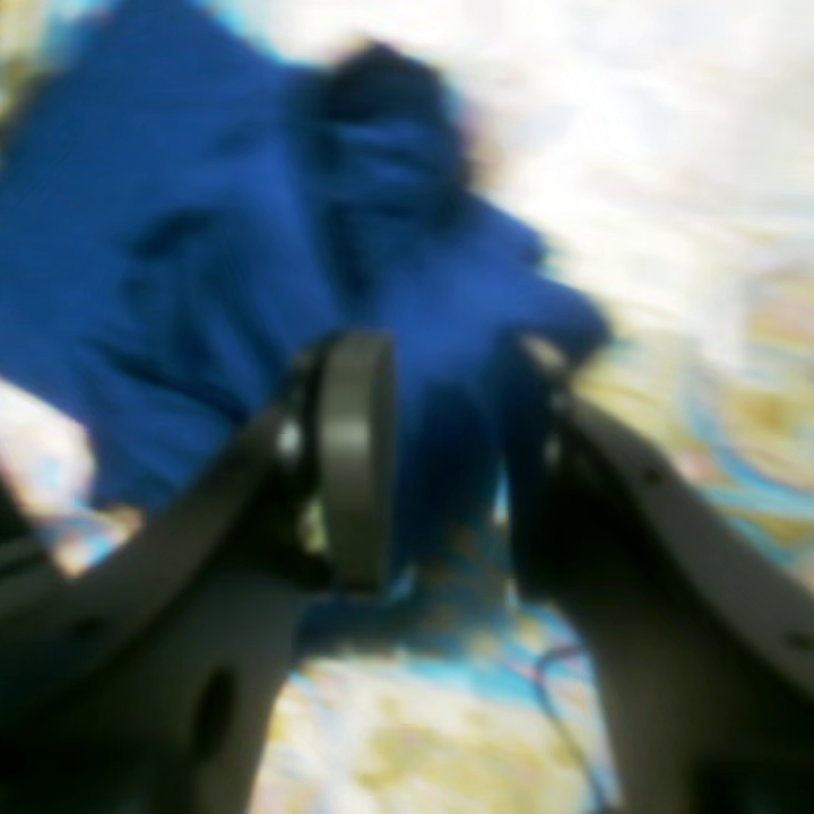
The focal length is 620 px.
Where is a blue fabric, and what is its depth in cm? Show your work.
Location: (233, 213)
Opposite edges: (125, 503), (425, 66)
Apparent size = √((425 − 125)² + (503 − 66)²) = 530 px
Real size ≈ 19.1 cm
Distance from the camera = focal length × real size ÷ apparent size = 620 × 19.1 ÷ 530 = 22.3 cm
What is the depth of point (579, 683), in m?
0.22
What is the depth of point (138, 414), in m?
0.23
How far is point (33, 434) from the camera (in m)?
0.26
